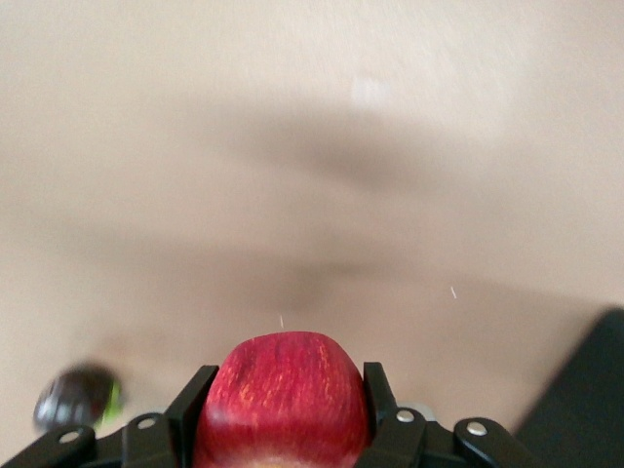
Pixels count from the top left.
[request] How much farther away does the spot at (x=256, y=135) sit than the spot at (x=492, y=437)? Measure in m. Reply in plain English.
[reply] Roughly 0.174 meters.
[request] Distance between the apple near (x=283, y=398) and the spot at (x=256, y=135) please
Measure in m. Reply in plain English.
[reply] That's roughly 0.201 meters.
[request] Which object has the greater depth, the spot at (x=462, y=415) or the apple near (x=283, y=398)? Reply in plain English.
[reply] The spot at (x=462, y=415) is further away.
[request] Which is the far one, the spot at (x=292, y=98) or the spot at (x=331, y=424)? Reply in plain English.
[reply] Probably the spot at (x=292, y=98).
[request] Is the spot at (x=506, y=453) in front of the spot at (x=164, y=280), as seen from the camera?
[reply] yes
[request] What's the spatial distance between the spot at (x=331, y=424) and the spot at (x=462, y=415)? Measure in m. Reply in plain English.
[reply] Looks like 0.287 meters.
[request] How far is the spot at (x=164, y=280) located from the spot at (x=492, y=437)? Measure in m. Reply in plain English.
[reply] Just about 0.293 meters.
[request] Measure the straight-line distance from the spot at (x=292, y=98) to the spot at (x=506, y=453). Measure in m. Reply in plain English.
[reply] Around 0.234 meters, point to point.
